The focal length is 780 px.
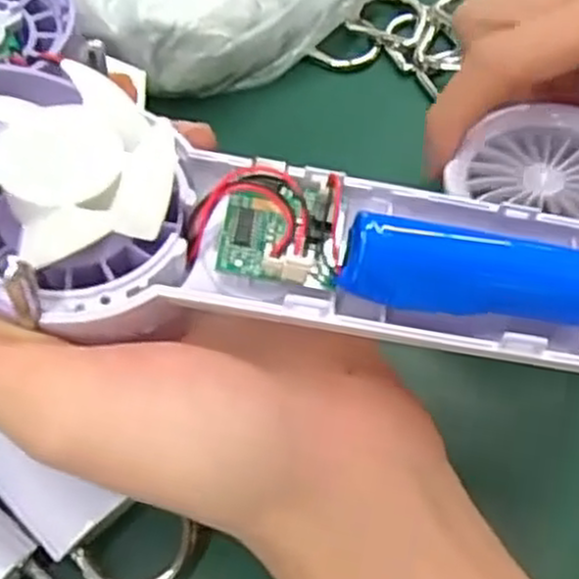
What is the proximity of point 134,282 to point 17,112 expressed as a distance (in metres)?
0.04

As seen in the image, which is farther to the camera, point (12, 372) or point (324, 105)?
point (324, 105)

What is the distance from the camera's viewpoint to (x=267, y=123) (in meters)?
0.33

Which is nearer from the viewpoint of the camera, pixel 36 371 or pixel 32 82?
pixel 36 371

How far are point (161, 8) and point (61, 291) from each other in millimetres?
156

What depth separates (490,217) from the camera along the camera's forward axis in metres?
0.19

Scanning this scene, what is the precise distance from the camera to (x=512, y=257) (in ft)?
0.58

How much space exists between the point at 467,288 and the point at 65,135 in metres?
0.10

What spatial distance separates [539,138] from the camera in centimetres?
26.3

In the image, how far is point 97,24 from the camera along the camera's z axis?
288 millimetres

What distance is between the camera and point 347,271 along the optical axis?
17.4 cm

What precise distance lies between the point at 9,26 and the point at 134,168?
0.448 ft

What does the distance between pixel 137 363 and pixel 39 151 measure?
5.0 centimetres

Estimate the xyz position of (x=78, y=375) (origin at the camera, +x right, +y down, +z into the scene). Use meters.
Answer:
(-0.042, 0.017, 0.156)

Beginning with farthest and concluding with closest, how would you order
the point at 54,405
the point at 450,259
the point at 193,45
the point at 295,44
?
the point at 295,44
the point at 193,45
the point at 450,259
the point at 54,405

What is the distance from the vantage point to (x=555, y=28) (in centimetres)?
22.6

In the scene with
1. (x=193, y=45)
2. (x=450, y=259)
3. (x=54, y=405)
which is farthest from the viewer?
(x=193, y=45)

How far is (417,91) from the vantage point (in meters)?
0.33

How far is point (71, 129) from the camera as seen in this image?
6.64 inches

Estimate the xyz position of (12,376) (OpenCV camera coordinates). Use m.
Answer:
(-0.054, 0.017, 0.156)

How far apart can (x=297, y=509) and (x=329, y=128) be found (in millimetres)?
207

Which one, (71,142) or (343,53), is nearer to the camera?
(71,142)

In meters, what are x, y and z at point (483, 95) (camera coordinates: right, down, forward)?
(0.060, -0.060, 0.236)
